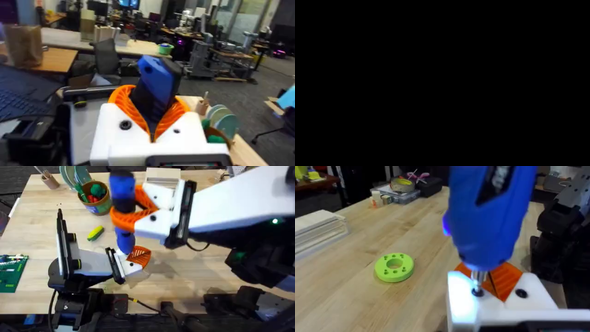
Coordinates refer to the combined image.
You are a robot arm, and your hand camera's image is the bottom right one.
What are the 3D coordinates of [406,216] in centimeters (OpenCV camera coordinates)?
(-13.2, -13.3, 64.4)

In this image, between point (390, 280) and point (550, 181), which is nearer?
point (390, 280)

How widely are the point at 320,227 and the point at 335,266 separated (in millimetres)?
148

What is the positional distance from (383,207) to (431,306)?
510 mm

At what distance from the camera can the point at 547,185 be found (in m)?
1.75

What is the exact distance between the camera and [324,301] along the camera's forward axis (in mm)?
323

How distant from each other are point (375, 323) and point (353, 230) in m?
0.35

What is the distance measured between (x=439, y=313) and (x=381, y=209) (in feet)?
1.69

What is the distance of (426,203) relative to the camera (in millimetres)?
754

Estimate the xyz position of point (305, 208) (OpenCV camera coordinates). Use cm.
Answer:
(-208.3, -64.3, 257.1)

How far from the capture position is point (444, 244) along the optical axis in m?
0.51

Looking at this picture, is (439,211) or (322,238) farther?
(439,211)

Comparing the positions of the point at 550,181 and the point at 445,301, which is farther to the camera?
the point at 550,181

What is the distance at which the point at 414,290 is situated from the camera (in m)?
0.36

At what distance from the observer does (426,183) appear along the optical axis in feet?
2.56

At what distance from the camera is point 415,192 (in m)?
0.77

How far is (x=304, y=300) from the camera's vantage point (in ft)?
1.06
